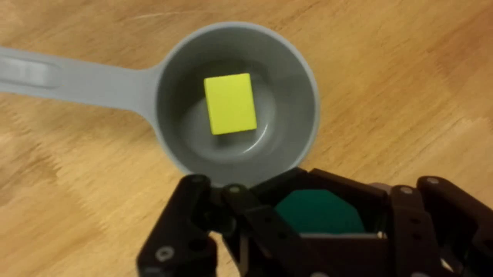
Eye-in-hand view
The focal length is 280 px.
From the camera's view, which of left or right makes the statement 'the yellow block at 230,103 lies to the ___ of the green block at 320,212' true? left
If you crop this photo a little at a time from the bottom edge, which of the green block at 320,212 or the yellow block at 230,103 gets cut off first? the green block
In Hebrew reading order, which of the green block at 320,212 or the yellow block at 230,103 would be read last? the yellow block
